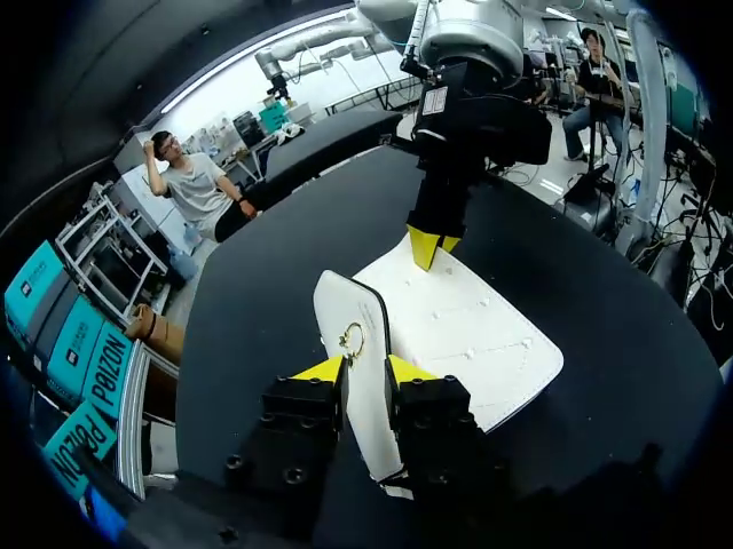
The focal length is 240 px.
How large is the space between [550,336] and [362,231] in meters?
0.306

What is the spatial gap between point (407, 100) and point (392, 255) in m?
5.298

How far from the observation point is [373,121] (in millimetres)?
965

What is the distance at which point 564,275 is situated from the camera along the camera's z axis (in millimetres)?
199

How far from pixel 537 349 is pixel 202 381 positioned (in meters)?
0.436

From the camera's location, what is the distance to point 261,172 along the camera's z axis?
154.16 inches

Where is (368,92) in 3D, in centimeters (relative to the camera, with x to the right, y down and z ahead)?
(4.3, -352.4, 378.6)

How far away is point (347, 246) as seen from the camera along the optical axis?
1.237 ft

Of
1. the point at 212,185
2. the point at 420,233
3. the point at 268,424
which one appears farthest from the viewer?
the point at 212,185

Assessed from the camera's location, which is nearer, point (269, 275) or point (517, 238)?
point (517, 238)

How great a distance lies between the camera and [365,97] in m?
3.862

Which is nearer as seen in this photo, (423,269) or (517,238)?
(423,269)

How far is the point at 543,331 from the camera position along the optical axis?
178 millimetres

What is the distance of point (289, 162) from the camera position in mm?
1002

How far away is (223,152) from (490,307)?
5014 mm

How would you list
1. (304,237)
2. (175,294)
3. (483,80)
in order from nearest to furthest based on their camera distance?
(483,80) < (304,237) < (175,294)

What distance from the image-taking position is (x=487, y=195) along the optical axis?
332 mm

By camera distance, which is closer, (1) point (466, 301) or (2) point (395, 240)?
(1) point (466, 301)

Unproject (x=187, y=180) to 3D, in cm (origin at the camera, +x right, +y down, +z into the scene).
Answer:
(-115.0, -59.4, 116.5)

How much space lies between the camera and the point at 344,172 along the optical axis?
2.000ft

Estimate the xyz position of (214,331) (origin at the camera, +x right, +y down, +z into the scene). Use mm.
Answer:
(-277, 108, 373)

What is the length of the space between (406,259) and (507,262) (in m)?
0.124

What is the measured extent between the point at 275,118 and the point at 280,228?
4.117 m
